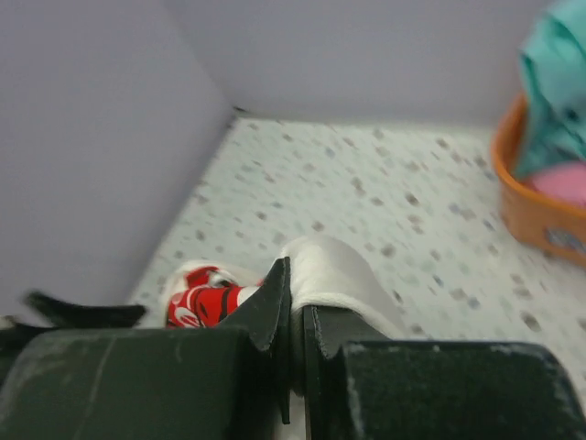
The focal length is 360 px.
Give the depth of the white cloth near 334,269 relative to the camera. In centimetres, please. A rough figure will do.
Roughly 12 cm.
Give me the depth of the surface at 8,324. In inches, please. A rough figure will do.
Roughly 13 in.
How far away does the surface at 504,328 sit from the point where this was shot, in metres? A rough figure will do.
Roughly 0.48 m.
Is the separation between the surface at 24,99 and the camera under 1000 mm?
Yep.
